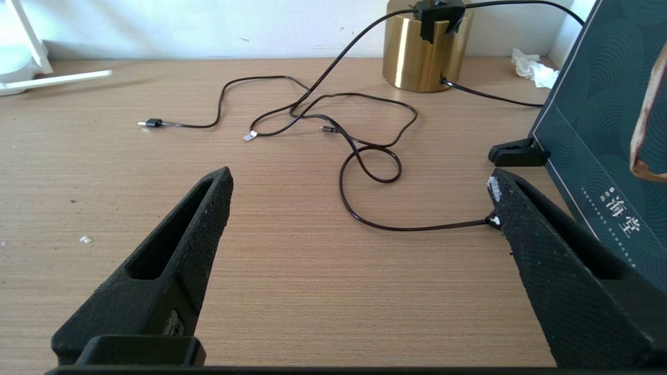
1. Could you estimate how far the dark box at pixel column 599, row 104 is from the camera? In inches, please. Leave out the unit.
11.5
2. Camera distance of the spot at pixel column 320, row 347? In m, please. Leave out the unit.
0.250
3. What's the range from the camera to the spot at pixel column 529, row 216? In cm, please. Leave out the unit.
9.6
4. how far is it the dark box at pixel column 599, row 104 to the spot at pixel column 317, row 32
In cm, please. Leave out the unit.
39.5
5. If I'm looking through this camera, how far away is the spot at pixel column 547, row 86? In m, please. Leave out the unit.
0.472
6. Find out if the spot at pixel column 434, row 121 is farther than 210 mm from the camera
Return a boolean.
true
